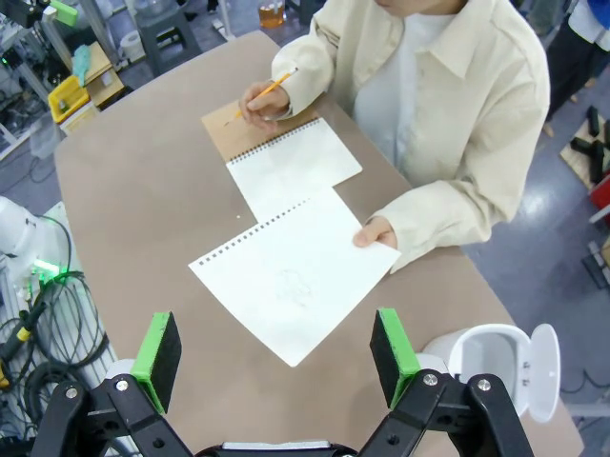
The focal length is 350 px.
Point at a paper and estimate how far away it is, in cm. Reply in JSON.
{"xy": [303, 162], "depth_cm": 61.6}
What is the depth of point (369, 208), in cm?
58.3
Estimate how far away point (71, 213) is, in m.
0.596
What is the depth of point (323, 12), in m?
0.619
